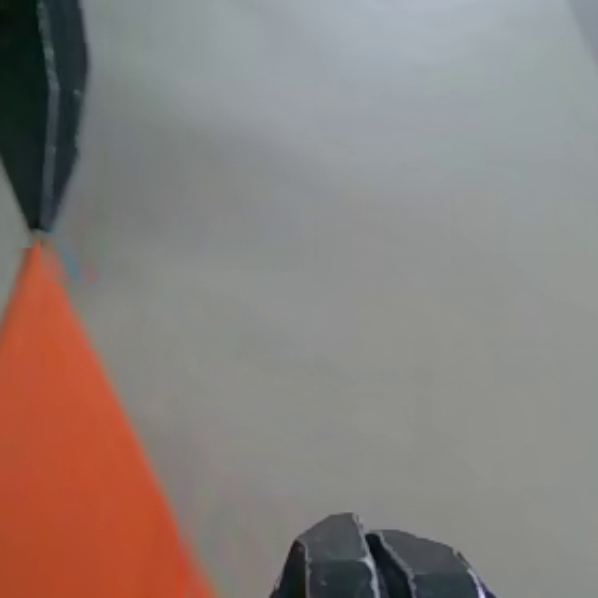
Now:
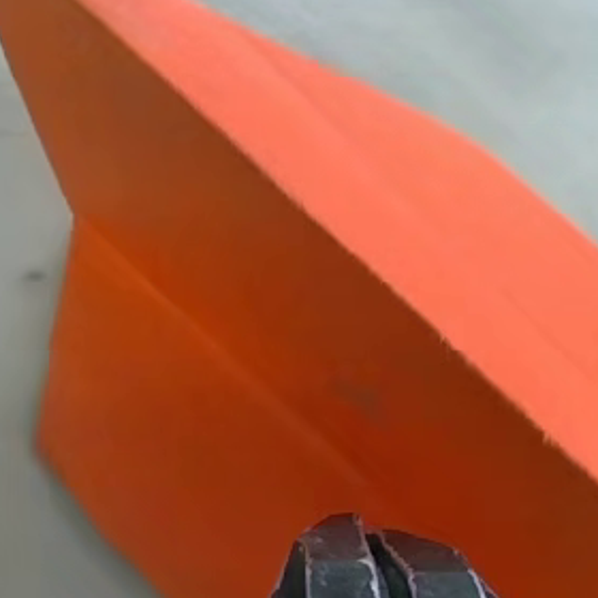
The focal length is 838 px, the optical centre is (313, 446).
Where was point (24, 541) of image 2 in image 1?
out of view
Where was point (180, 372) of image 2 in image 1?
out of view
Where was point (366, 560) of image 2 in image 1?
on the gripper
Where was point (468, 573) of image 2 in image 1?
on the gripper
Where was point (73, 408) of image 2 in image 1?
out of view
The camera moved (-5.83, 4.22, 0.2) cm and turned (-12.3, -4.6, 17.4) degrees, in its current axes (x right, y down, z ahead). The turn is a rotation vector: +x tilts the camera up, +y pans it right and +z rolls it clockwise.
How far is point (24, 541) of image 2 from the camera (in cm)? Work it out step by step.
Match in image 1: out of view, so can't triangulate
Depth by eye ≈ 11.3 cm
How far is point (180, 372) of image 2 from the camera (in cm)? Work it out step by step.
Match in image 1: out of view, so can't triangulate
Depth by eye ≈ 11.6 cm
